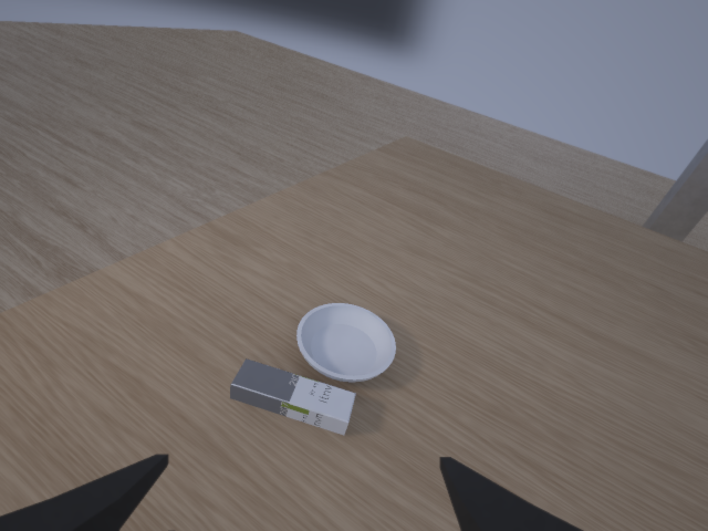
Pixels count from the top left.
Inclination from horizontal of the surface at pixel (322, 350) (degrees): 0 deg
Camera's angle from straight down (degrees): 54 deg
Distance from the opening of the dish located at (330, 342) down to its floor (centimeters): 1.3 centimetres
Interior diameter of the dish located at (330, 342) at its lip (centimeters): 7.2 centimetres
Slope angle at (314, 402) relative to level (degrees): 0 deg
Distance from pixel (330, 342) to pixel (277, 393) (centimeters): 7.1 centimetres
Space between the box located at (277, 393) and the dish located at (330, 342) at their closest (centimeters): 0.7 centimetres
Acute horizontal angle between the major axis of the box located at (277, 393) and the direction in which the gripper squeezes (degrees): 12 deg
